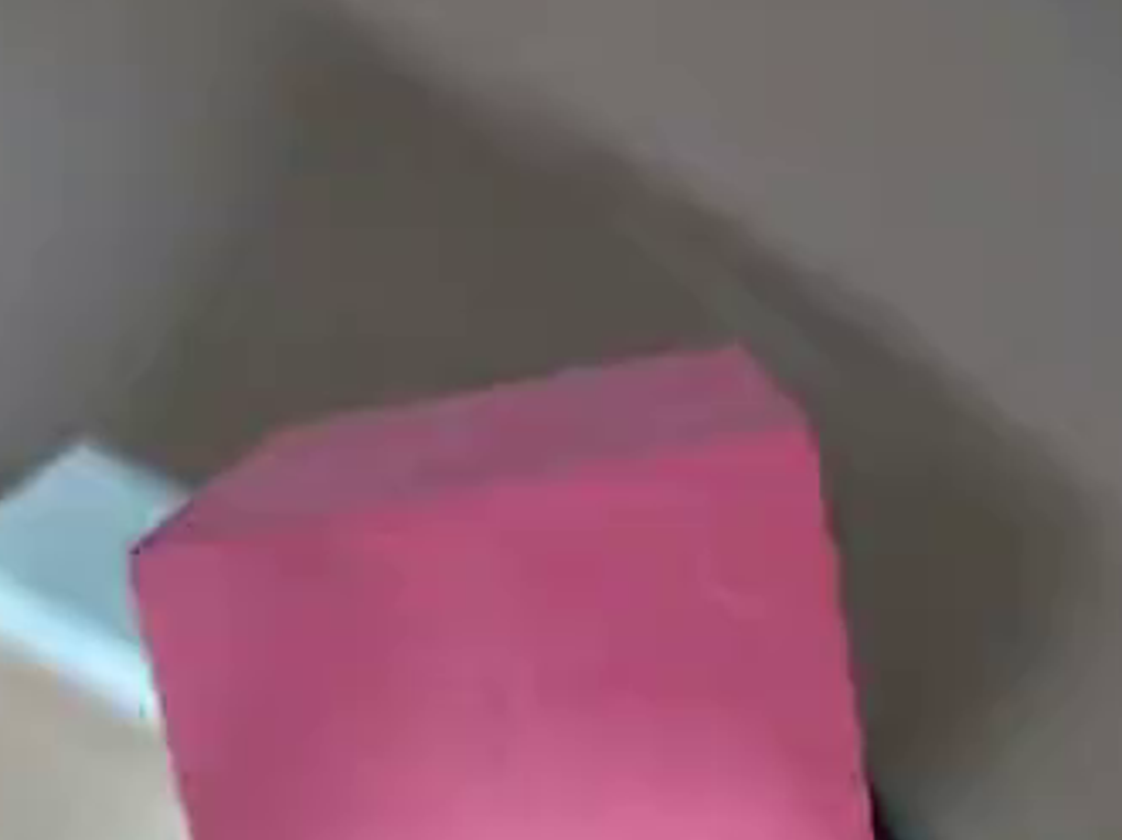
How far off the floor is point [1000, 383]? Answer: 0.0 inches
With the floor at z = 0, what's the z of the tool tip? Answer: 10.6 inches
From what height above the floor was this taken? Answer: 16.0 inches
